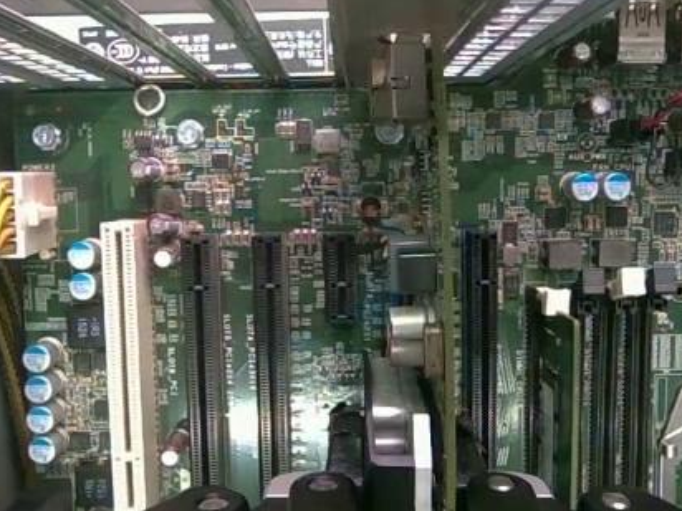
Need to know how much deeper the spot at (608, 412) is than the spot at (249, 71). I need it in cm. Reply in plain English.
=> It's 2.8 centimeters farther away.
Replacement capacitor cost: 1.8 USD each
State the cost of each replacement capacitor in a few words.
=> 1.8 USD each
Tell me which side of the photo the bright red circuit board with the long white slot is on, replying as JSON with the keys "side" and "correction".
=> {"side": "left", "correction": "The circuit board with the long white slot is green, not red."}
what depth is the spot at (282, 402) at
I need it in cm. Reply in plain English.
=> Close to 19.8 centimeters.
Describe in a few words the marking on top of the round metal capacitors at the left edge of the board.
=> Blue and silver-white tops
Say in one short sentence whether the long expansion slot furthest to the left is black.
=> No, it is white.
